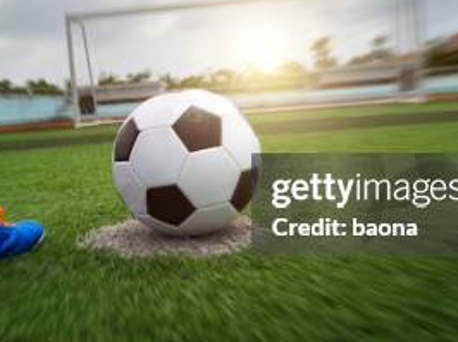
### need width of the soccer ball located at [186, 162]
About 23.3 centimetres

